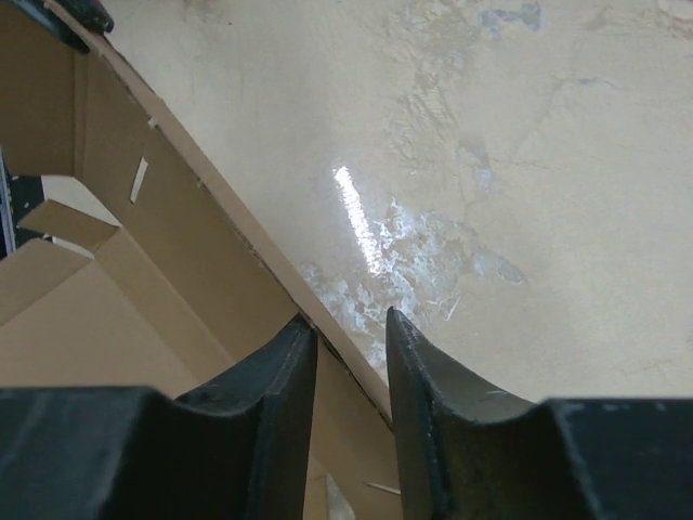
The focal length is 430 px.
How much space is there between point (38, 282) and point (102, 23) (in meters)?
0.185

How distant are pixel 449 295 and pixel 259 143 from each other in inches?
7.84

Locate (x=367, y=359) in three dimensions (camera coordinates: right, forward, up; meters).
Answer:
(0.009, 0.307, -0.066)

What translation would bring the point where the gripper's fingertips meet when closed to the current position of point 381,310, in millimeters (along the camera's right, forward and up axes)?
(21, 166, -14)

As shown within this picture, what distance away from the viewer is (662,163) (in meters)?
0.341

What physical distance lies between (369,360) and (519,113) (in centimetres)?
24.0

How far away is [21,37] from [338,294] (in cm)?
22.5

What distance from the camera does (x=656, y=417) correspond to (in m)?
0.032

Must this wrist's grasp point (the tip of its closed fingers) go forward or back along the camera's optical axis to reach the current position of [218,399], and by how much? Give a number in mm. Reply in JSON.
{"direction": "back", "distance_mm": 77}

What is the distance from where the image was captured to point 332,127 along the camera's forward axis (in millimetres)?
358

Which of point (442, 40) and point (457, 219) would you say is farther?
point (442, 40)

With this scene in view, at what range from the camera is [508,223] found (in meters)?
0.331

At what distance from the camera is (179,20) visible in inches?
15.53

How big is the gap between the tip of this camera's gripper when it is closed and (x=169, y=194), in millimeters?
93

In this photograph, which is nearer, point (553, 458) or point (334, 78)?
point (553, 458)

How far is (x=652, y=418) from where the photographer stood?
3.2cm

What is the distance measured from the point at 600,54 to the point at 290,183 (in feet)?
0.968

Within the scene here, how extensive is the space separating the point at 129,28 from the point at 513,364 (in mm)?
445

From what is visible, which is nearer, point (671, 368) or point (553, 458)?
point (553, 458)

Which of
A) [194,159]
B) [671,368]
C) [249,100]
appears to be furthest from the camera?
[249,100]

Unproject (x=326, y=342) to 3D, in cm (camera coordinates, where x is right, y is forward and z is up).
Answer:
(-0.9, 13.0, -2.3)

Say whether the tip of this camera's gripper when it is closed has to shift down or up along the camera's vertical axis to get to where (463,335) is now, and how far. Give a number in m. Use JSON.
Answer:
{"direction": "down", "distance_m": 0.032}

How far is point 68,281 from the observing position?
9.85 inches

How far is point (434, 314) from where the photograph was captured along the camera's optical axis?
0.313 metres

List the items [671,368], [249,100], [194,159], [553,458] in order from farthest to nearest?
[249,100] > [671,368] > [194,159] > [553,458]

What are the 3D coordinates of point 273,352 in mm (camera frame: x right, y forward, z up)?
(-19, 101, -20)

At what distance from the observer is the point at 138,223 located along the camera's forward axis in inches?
8.94
